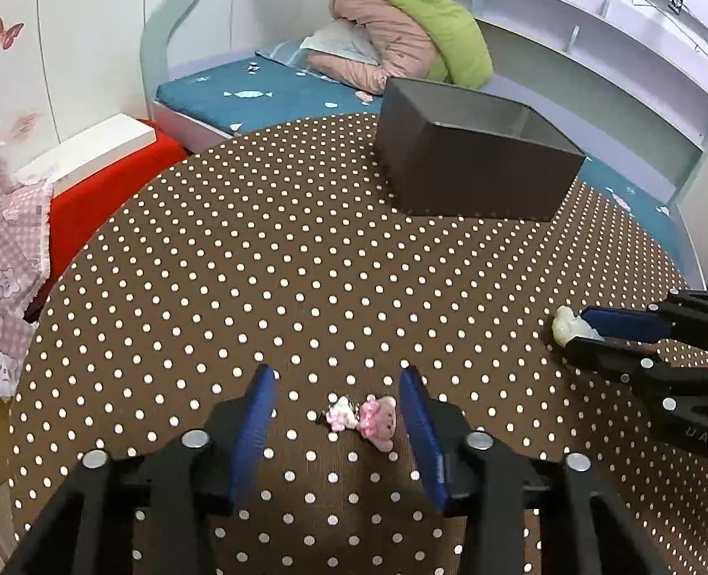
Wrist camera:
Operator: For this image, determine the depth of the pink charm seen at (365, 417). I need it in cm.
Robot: 13.1 cm.
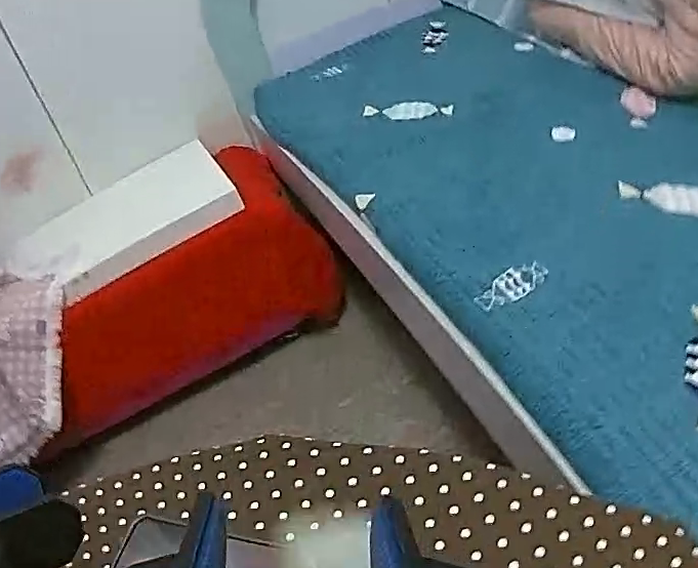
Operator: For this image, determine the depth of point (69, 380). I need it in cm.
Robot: 111.7 cm.
